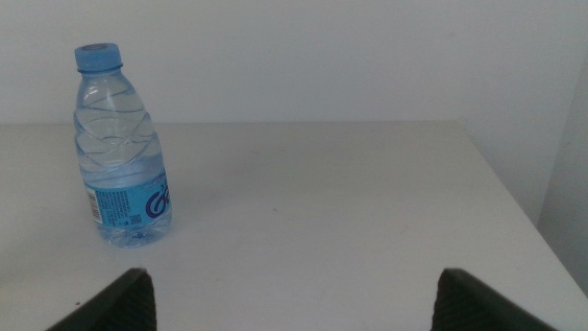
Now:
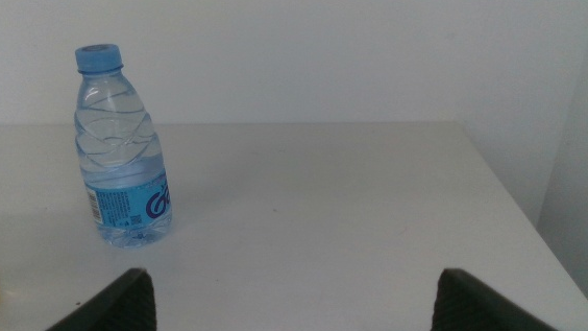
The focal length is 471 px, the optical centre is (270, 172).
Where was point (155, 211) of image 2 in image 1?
[155, 211]
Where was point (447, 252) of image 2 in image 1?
[448, 251]
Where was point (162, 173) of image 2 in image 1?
[161, 173]
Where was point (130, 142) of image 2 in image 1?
[130, 141]
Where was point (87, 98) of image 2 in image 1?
[86, 97]
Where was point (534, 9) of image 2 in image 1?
[534, 8]
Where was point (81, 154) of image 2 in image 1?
[81, 153]
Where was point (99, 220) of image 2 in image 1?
[99, 220]
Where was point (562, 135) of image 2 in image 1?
[563, 134]
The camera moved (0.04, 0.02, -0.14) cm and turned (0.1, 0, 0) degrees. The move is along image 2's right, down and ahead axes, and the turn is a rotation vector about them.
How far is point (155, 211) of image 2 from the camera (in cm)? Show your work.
Match in image 1: (155, 211)
Lens distortion: small
With the camera's turn undone = (155, 211) rotated by (-0.1, 0, 0) degrees = (155, 212)
Disparity in y = 212 − 211 = 1 px, too small to triangulate
Estimated depth ≈ 39.7 cm
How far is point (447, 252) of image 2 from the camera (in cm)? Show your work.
Match in image 1: (448, 251)
Lens distortion: small
With the camera's turn undone = (448, 251) rotated by (-0.1, 0, 0) degrees = (448, 252)
Disparity in x = 448 − 447 = 1 px, too small to triangulate
Estimated depth ≈ 38.7 cm
